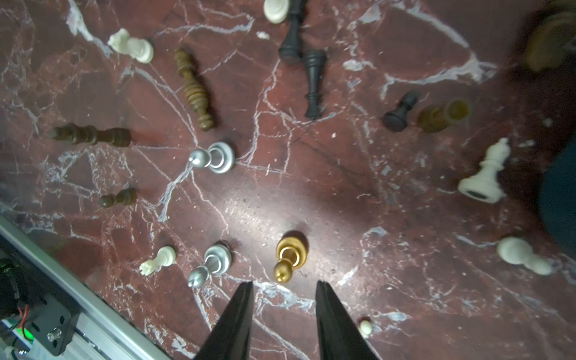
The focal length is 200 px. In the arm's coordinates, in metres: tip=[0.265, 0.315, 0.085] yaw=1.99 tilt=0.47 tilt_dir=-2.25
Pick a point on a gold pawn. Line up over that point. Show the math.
Gold pawn: pixel (289, 256)
Going straight down, the gripper lands at: (302, 240)
Gap right in the image ~ -0.009 m
Gap up in the image ~ -0.009 m
Image right, in the arm's axes = (cos(yaw), sin(yaw)) = (cos(1.99), sin(1.99)) = (-0.407, 0.913)
Image up, in the arm's axes = (-sin(yaw), cos(yaw)) = (-0.913, -0.407)
Move = gap right * image right + gap up * image up = -0.009 * (-0.407, 0.913) + (-0.009) * (-0.913, -0.407) = (0.012, -0.005) m
Goal = tip + move = (0.265, 0.315) + (0.012, -0.005) = (0.277, 0.310) m
Distance to move = sqrt(0.012**2 + (-0.005)**2) = 0.013 m
Lined up to begin with (within 0.02 m)? 0.013 < 0.02, so yes
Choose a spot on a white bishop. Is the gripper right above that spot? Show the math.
White bishop: pixel (486, 174)
Going straight down, the gripper lands at: (302, 240)
Gap right in the image ~ 0.114 m
Gap up in the image ~ 0.052 m
Image right, in the arm's axes = (cos(yaw), sin(yaw)) = (cos(1.99), sin(1.99)) = (-0.407, 0.913)
Image up, in the arm's axes = (-sin(yaw), cos(yaw)) = (-0.913, -0.407)
Move = gap right * image right + gap up * image up = 0.114 * (-0.407, 0.913) + 0.052 * (-0.913, -0.407) = (-0.094, 0.083) m
Goal = tip + move = (0.265, 0.315) + (-0.094, 0.083) = (0.171, 0.398) m
Distance to move = sqrt((-0.094)**2 + 0.083**2) = 0.125 m
Lined up (within 0.02 m)? 0.125 >= 0.02, so no
